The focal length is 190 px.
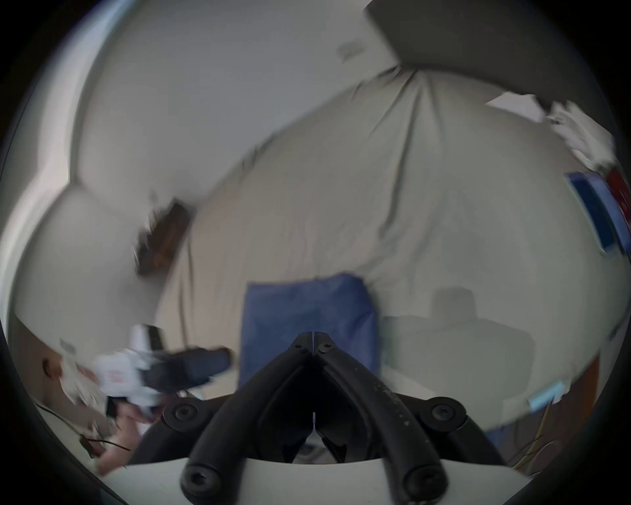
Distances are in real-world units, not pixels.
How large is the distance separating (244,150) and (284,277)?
51.64 inches

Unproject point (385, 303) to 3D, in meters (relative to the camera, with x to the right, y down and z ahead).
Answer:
(0.089, 0.065, 0.221)

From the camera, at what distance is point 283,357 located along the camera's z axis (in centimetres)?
7.6

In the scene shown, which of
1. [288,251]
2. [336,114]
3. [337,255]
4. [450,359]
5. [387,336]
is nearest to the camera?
[450,359]

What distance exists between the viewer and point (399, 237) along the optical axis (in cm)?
25.4

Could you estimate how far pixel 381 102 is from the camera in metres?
0.530

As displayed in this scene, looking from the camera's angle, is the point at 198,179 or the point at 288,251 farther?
the point at 198,179

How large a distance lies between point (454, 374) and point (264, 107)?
1.486 metres

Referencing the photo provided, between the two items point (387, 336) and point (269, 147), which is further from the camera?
point (269, 147)

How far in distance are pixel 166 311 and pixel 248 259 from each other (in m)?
0.721

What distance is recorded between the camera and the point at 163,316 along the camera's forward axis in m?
0.744

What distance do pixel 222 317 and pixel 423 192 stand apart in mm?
502

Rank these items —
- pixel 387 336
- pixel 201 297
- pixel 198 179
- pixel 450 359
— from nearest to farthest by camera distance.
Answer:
pixel 450 359, pixel 387 336, pixel 201 297, pixel 198 179

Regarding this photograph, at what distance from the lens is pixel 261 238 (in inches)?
18.79

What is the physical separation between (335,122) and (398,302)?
0.741 metres

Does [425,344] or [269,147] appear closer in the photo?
[425,344]

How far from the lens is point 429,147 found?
0.297 metres

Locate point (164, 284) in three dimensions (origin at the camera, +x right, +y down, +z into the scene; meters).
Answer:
(-1.982, 0.411, 1.911)

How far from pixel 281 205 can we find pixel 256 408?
0.500 m

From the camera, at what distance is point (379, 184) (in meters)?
0.329

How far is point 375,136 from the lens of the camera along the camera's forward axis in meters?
0.424

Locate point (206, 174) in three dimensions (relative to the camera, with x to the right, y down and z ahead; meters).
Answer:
(-0.946, -0.680, 1.357)

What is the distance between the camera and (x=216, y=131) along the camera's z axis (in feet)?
3.503
